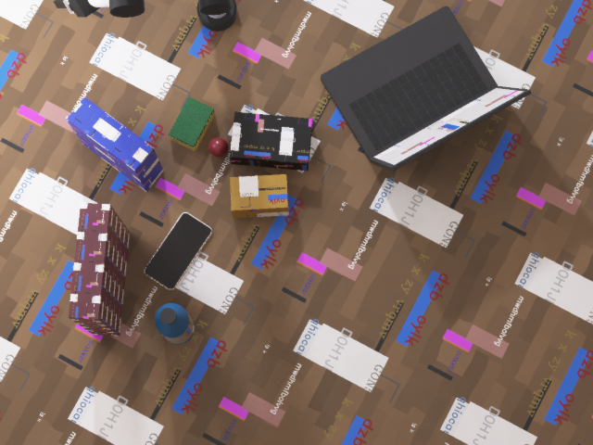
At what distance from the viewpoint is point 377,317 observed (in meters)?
2.698

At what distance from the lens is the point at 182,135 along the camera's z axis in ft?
8.966

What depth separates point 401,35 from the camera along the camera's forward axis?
9.178ft

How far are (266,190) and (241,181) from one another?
53 mm

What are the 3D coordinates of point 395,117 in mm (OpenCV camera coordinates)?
(201, -214, 2763)

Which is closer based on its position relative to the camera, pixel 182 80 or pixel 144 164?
pixel 144 164

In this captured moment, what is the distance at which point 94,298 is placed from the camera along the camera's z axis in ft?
7.988

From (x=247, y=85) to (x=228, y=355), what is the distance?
21.90 inches

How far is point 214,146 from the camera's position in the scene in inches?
107.44

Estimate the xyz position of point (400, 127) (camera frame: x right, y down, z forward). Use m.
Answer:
(0.212, -0.193, 2.760)

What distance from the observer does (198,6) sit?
279.1 centimetres

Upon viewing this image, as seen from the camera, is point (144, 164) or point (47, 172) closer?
point (144, 164)

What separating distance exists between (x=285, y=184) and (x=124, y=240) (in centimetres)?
33.6

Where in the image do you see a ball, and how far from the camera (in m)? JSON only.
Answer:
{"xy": [218, 146], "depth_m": 2.728}

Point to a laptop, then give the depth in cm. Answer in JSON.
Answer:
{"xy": [416, 90], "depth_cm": 277.4}

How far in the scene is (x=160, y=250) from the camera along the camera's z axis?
272.0cm

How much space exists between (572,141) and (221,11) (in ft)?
2.486

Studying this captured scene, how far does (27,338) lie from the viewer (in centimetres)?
269.7
